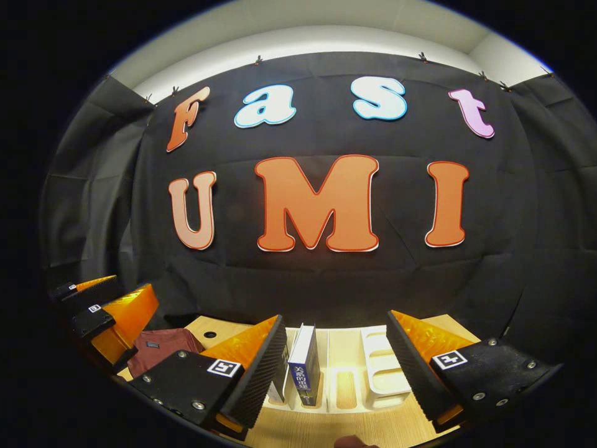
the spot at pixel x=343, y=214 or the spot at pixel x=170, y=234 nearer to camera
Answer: The spot at pixel x=343, y=214
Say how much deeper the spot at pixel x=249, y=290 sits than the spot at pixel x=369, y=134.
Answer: ~13.3 cm
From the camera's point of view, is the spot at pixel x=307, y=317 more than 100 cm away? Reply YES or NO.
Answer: NO
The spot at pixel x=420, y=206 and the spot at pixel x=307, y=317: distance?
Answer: ~56.9 cm
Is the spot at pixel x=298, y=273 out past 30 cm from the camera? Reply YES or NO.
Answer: YES
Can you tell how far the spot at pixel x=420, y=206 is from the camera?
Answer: ~48.8 cm
